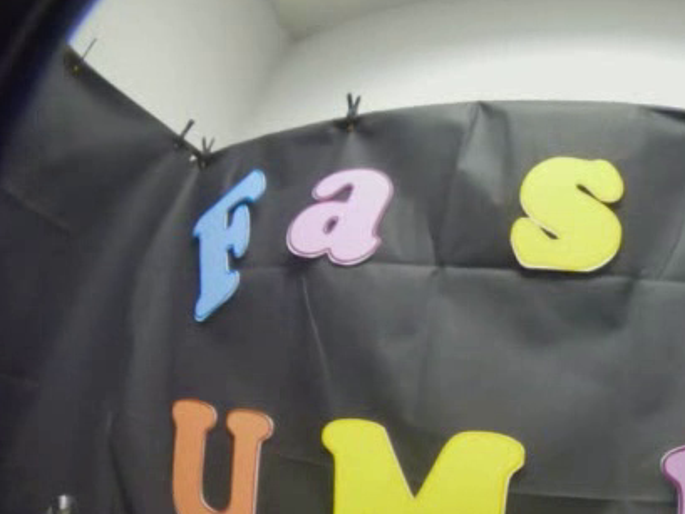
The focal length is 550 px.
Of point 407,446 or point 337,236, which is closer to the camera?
point 407,446

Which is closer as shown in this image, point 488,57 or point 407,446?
point 407,446

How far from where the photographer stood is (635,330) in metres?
0.759

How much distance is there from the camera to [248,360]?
109.8cm

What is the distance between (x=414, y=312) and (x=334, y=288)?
0.574ft

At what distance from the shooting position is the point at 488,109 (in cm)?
115.6

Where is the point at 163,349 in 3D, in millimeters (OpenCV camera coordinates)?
(-446, 202, 1288)

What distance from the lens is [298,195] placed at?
1278 mm

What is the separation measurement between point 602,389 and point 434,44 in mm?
1336

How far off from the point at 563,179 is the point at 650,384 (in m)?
0.469

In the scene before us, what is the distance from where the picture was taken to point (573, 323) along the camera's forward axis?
80.3cm

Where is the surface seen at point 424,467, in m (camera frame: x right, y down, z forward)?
(0.117, 0.362, 0.784)

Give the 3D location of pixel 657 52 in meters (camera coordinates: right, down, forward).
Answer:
(0.738, -0.705, 1.277)

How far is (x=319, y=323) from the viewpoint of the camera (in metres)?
1.015

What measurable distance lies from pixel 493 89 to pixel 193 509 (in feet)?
4.216

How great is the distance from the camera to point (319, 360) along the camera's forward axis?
97.9cm

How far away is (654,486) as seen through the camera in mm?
622

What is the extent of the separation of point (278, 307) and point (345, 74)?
98.0 centimetres

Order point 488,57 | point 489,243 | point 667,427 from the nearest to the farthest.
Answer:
point 667,427, point 489,243, point 488,57

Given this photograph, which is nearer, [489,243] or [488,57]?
[489,243]

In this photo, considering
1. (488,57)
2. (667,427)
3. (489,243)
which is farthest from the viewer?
(488,57)

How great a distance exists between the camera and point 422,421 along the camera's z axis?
0.820 meters

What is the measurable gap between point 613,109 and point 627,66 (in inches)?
14.76
